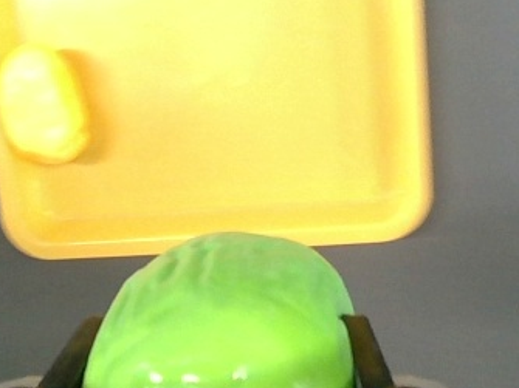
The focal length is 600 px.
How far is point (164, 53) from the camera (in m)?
0.461
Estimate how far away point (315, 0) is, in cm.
44.6
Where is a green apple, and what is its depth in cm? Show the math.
Position in the image: (219, 371)
Edge pixels: (84, 371), (354, 371)
Apparent span = 354 - 84 = 270 px
True span ≈ 5.6 cm
Distance from the camera = focal length · true span / apparent span = 600 · 5.6 / 270 = 12.4 cm
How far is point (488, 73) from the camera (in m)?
0.447
